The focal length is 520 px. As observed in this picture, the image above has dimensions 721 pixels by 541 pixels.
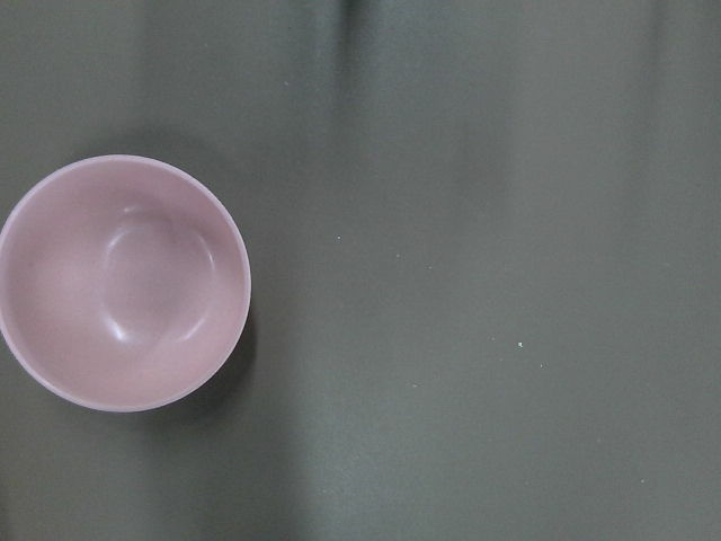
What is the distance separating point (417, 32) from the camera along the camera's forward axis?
328mm

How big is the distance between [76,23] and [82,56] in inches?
0.83

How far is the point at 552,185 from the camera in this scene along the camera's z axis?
334 mm

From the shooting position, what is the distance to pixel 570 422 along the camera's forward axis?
0.34 meters

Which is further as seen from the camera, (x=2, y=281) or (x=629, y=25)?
(x=629, y=25)

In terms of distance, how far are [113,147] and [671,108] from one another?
35.6cm

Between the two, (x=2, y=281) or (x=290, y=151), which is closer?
(x=2, y=281)

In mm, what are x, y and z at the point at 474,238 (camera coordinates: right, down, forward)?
(72, -19, 333)

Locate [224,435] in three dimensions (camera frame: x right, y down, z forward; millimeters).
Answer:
(-86, 105, 328)

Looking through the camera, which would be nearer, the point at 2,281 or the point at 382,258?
the point at 2,281

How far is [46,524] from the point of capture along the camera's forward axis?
0.32 meters

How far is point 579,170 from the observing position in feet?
1.10

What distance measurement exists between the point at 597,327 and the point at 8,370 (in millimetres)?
372

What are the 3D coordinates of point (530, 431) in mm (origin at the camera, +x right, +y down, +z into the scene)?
(108, 105, 336)

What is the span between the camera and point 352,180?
1.080ft

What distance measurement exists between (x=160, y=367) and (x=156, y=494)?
0.284ft

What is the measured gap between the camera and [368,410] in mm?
331

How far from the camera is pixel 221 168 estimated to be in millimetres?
327

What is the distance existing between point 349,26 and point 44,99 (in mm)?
194

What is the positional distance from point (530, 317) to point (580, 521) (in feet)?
0.45

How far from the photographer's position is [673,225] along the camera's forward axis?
0.34 m
